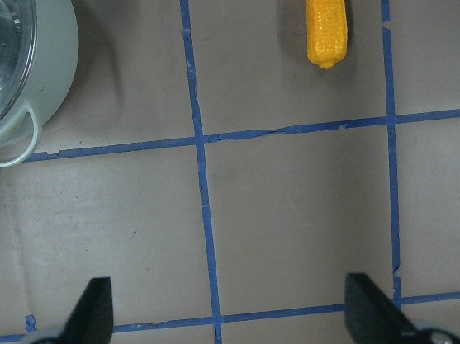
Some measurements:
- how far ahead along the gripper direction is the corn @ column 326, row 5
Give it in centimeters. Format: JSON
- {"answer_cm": 27.1}
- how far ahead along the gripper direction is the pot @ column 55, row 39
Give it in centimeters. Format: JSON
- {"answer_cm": 21.6}
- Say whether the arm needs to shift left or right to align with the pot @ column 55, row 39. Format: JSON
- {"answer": "left"}
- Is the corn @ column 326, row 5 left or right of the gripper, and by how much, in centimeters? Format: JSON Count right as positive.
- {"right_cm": 12.7}
